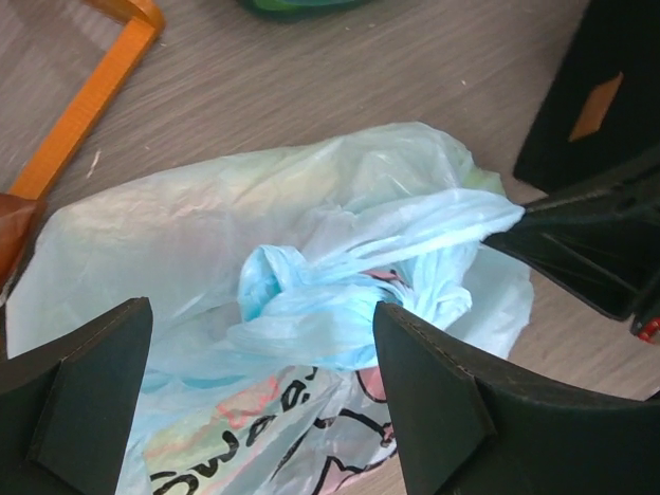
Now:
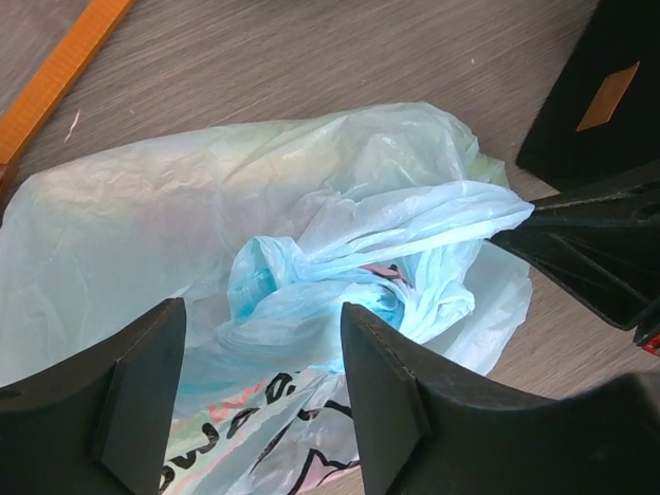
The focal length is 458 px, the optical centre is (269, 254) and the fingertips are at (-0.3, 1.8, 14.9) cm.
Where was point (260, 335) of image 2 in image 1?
[266, 330]
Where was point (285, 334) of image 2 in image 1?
[289, 328]
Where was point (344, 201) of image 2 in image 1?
[343, 213]
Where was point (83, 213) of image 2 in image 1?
[106, 238]
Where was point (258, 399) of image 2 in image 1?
[274, 407]
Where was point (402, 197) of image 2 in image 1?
[397, 206]
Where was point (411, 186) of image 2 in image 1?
[406, 197]
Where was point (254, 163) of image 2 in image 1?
[260, 185]
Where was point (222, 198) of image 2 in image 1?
[232, 217]
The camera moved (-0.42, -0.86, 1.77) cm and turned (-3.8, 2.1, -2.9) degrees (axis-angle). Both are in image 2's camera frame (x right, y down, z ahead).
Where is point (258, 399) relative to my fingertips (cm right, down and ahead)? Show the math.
Match in image 1: (274, 407)
Lens distortion: small
Without the rotation = (274, 407) rotated by (3.8, -2.1, 2.9) degrees = (250, 374)
Shift in y = 374 - 399 = -25 px
Pixels from centre = 374 - 254 = 120 px
Depth = (focal length × move down - pixels from centre × move ahead) / shift = (458 × (-0.86) - 120 × 1.77) / (-25) = (-393.88 - 212.4) / (-25) = -606.28 / (-25) = 24.3 cm
Right of the camera = (x - centre x) × depth / focal length = (258 - 269) × 24.3 / 458 = -0.6 cm
Down from the camera = (y - centre y) × depth / focal length = (399 - 254) × 24.3 / 458 = 7.7 cm
From the fingertips = (right, down, depth) - fingertips = (-0.6, 7.7, 24.3) - (-0.3, 1.8, 14.9) = (-0.3, 5.9, 9.4) cm
Is that point where the fingertips would close? no
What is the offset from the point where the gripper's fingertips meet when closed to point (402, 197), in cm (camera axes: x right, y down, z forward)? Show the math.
Match in image 1: (397, 206)
Lens distortion: small
Without the rotation = (397, 206) rotated by (3.8, -2.1, 2.9) degrees = (383, 182)
Shift in x = 383 - 402 = -19 px
Pixels from centre = 383 - 269 = 114 px
Depth = (focal length × move right - pixels from centre × move ahead) / shift = (458 × (-0.42) - 114 × 1.77) / (-19) = (-192.36 - 201.78) / (-19) = -394.14 / (-19) = 20.7 cm
Right of the camera = (x - centre x) × depth / focal length = (402 - 269) × 20.7 / 458 = 6.0 cm
Down from the camera = (y - centre y) × depth / focal length = (197 - 254) × 20.7 / 458 = -2.6 cm
From the fingertips = (right, down, depth) - fingertips = (6.0, -2.6, 20.7) - (-0.3, 1.8, 14.9) = (6.3, -4.4, 5.8) cm
Is that point where the fingertips would close? no
